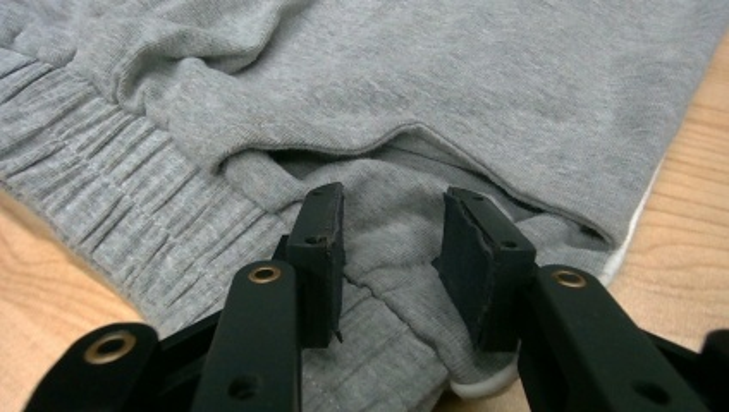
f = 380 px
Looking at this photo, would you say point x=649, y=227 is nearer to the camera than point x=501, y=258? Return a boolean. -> False
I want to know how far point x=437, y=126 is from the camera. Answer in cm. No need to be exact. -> 11
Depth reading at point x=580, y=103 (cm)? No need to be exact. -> 11
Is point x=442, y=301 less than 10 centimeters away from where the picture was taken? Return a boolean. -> True
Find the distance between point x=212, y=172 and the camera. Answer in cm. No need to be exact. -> 10
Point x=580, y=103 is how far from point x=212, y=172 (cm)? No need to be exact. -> 11
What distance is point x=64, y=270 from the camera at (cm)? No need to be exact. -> 11
